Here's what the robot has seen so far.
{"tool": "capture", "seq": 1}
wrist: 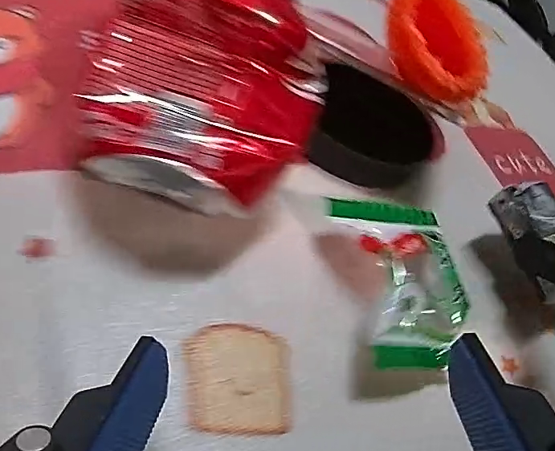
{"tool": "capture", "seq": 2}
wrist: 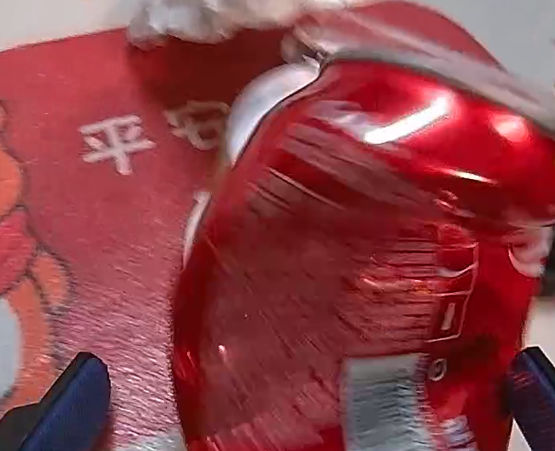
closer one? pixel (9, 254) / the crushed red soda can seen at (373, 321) the crushed red soda can seen at (373, 321)
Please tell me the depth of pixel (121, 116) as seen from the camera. ~18.4 cm
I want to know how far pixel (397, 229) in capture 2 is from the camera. ~8.8 cm
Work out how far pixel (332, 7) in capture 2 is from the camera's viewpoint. ~14.2 cm
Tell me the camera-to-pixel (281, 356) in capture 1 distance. ~19.0 cm
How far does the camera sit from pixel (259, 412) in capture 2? ~9.1 cm
